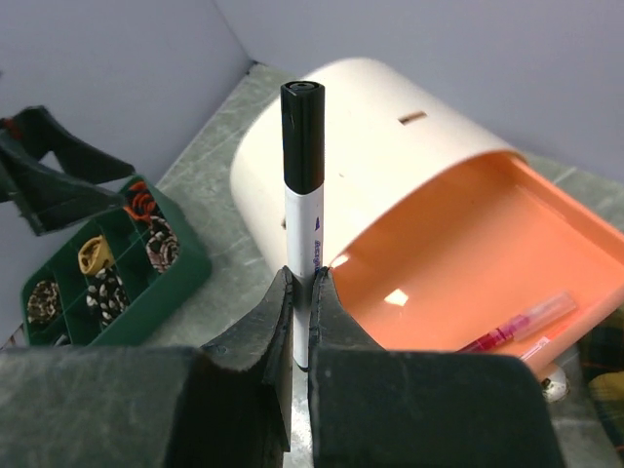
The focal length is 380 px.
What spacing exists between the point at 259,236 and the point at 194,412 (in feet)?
0.98

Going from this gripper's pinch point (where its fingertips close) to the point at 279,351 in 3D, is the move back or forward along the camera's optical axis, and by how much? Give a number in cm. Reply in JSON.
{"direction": "back", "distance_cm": 7.5}

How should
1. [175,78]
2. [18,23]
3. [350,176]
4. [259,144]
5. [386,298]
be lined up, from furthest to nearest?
[175,78] > [18,23] > [259,144] > [386,298] > [350,176]

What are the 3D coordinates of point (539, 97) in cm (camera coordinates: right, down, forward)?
(23.9, -14.6, 41.3)

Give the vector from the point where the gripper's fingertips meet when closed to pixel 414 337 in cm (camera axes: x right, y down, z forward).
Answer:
(7.4, 5.8, 12.8)

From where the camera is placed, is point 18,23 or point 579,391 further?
point 18,23

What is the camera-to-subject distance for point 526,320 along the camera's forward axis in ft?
0.80

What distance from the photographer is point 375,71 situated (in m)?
0.33

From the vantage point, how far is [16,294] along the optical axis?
0.73 metres

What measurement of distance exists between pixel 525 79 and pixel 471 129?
7.61 inches

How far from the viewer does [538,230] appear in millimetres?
272

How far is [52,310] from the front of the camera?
0.64m

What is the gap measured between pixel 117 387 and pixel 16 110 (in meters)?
0.77

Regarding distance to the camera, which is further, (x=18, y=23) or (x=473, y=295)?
(x=18, y=23)

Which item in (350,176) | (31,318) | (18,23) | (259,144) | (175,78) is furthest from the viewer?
(175,78)

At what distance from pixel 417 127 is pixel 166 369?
0.876ft

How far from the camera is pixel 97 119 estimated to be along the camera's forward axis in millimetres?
694

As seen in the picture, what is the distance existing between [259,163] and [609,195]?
0.39 metres

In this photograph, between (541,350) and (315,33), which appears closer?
(541,350)

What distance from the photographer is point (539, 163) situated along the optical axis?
18.67 inches

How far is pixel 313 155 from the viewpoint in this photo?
10.8 centimetres

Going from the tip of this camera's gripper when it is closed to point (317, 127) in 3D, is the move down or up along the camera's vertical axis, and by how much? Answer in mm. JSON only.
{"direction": "up", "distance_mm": 47}

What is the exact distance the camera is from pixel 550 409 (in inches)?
14.49

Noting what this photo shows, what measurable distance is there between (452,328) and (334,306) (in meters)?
0.19

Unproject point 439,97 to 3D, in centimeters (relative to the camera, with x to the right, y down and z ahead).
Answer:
(16.5, -18.6, 52.7)

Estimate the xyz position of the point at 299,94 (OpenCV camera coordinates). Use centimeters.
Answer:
(-0.5, -3.5, 9.8)

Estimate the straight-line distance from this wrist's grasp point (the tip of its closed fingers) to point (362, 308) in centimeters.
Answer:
16.0
